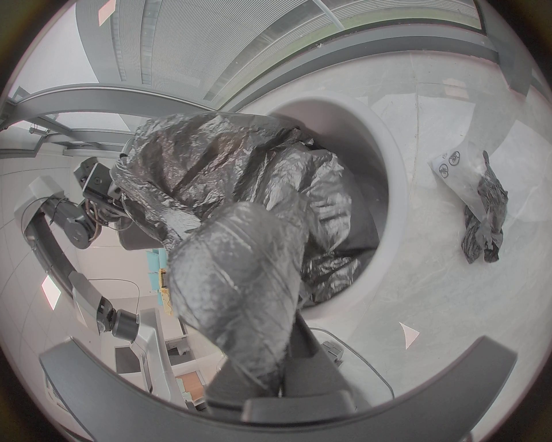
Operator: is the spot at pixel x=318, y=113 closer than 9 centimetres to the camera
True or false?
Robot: False
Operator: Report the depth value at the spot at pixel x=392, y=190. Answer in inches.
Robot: 2.7 inches
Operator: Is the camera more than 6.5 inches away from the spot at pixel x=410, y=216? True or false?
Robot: True
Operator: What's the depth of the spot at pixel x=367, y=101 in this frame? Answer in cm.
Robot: 25.9 centimetres
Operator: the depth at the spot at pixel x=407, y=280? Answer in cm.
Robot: 21.6 centimetres
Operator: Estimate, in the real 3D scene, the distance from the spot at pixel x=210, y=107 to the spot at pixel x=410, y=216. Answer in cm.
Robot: 125.6 centimetres
